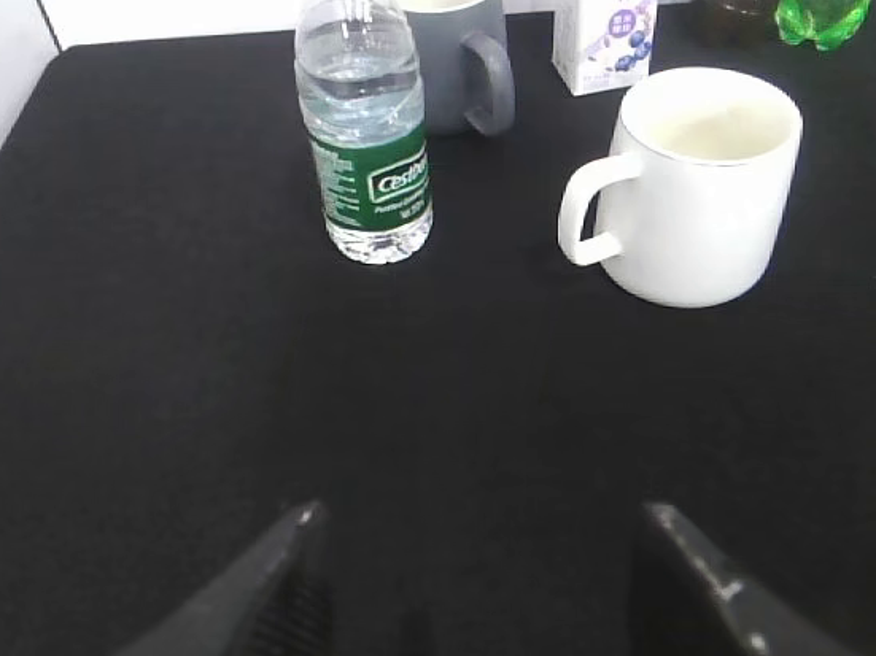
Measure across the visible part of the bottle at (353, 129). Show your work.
Physical size ≈ 5.4 cm
Endpoints: (310, 135), (422, 120)
Size in the image = √((422 − 310)² + (135 − 120)²) = 113 px
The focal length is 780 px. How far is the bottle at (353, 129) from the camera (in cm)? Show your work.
Distance = focal length × physical size / size in the image = 780 × 5.4 / 113 = 37.3 cm
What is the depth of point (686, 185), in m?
0.354
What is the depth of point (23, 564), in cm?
31.3
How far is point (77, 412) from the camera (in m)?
0.364
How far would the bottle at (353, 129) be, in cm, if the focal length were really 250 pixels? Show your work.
Distance = focal length × physical size / size in the image = 250 × 5.4 / 113 = 11.9 cm
